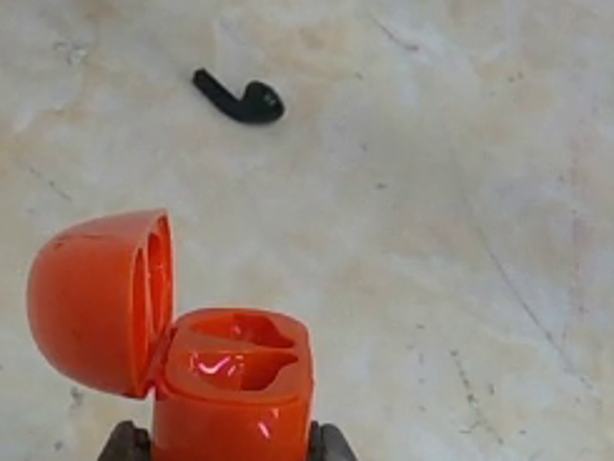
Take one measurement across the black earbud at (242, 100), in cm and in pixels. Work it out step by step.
Actual size ≈ 2.9 cm
Opposite edges: (200, 90), (283, 110)
Size in the image = √((283 - 200)² + (110 - 90)²) = 85 px
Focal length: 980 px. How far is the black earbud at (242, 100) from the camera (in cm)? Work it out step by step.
Depth = focal length × actual size / size in the image = 980 × 2.9 / 85 = 33.4 cm
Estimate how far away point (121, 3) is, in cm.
34.4
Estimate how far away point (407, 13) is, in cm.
37.8
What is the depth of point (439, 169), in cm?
33.8
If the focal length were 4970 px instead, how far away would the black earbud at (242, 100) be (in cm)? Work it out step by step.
Depth = focal length × actual size / size in the image = 4970 × 2.9 / 85 = 169.6 cm
